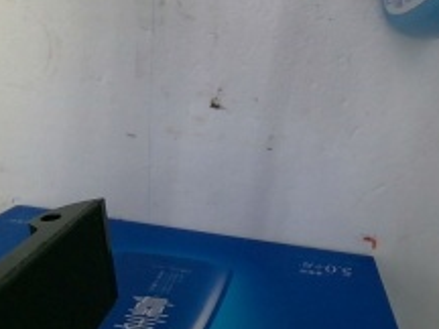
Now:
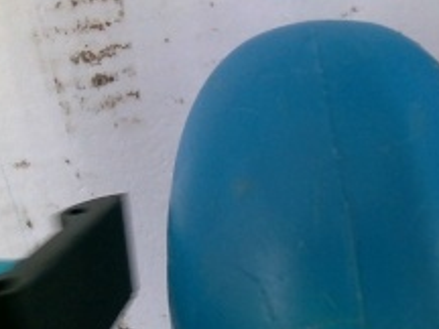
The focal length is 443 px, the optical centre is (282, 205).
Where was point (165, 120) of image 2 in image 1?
out of view
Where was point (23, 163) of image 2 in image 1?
out of view
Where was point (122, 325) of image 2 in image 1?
[217, 100]
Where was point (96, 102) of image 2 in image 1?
out of view
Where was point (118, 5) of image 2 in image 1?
out of view
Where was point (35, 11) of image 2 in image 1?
out of view
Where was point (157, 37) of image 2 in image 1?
out of view
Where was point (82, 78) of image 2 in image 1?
out of view
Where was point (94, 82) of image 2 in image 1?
out of view
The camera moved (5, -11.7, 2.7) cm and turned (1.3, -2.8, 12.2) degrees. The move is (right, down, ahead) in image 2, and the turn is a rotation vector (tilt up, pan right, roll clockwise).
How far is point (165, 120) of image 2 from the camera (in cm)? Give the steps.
Match in image 1: out of view, so can't triangulate
Estimated depth ≈ 21.1 cm
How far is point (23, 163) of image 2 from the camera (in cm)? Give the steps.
Match in image 1: out of view, so can't triangulate
Estimated depth ≈ 21.8 cm
